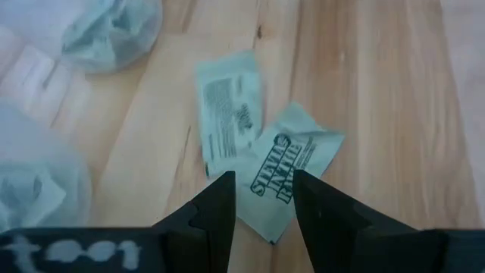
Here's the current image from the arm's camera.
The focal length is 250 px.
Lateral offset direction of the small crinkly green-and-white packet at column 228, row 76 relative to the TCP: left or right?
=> left
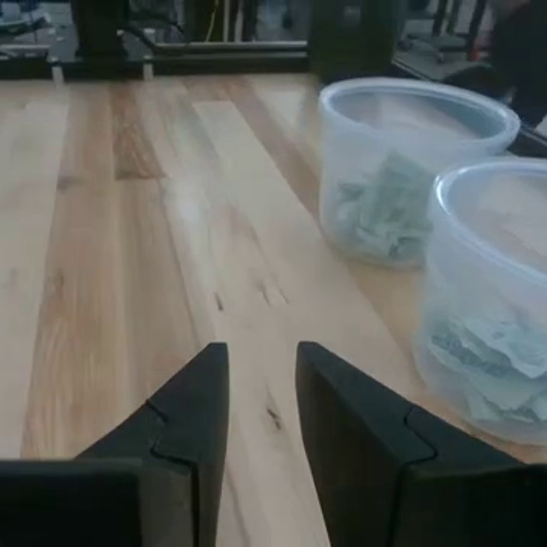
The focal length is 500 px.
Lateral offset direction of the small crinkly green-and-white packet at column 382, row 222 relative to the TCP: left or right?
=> right
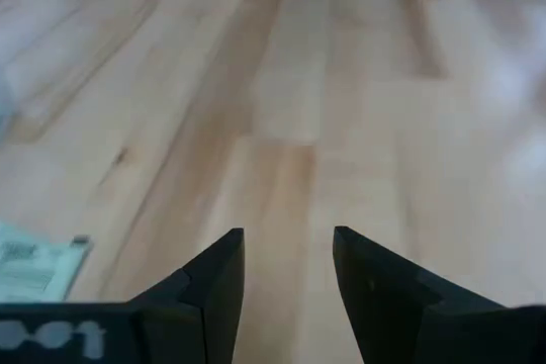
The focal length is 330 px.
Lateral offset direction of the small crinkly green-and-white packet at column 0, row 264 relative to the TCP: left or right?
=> left
